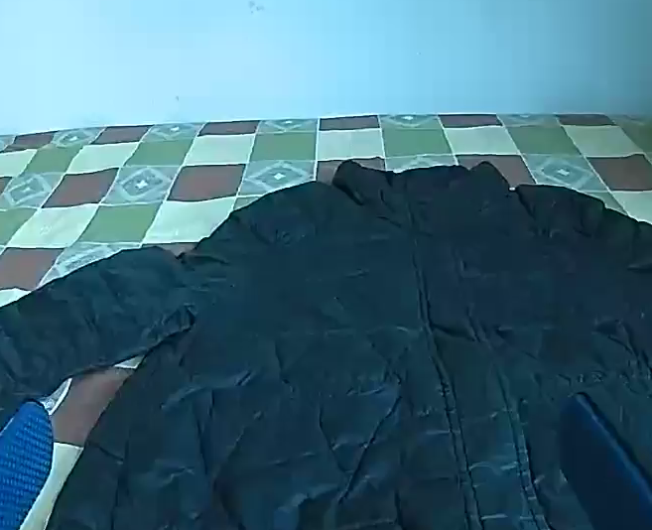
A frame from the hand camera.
Prompt: Range to the surface at x=174, y=332? Roughly is fine.
Response: 20 inches.

Prompt: Between the surface at x=401, y=439 and the surface at x=333, y=34, which is further from where the shot was taken?
Response: The surface at x=333, y=34.

Prompt: Need depth of the surface at x=214, y=402 from the camera. Roughly is fine.
Response: 16 inches.

Prompt: Distance from camera: which is greater, the surface at x=204, y=339 or the surface at x=404, y=60?
Response: The surface at x=404, y=60.

Prompt: The surface at x=67, y=66 is how far from the camera? Roughly is fine.
Response: 43 inches.

Prompt: Find the real distance, not the image one, between the surface at x=404, y=60 and the surface at x=333, y=34. Roughly is fine.
Response: 5 inches.

Prompt: How far off is the surface at x=214, y=402 from the surface at x=174, y=332? Roughly is fine.
Response: 5 inches.

